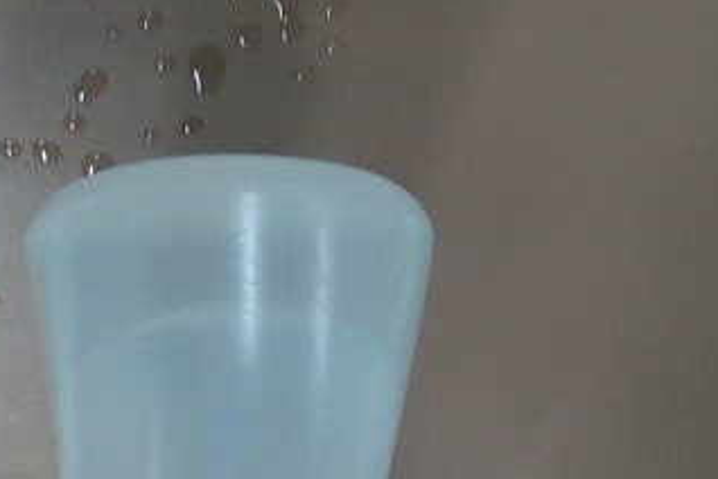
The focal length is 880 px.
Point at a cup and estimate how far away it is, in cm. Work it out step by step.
Position in the image: (231, 301)
Endpoints: (62, 472), (387, 472)
Size in pixels = 387 - 62 = 325 px
True size ~ 5.1 cm
Distance = focal length * true size / size in pixels = 880 * 5.1 / 325 = 13.8 cm
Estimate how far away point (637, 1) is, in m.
0.386
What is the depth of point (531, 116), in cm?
41.7
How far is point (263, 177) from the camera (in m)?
0.134
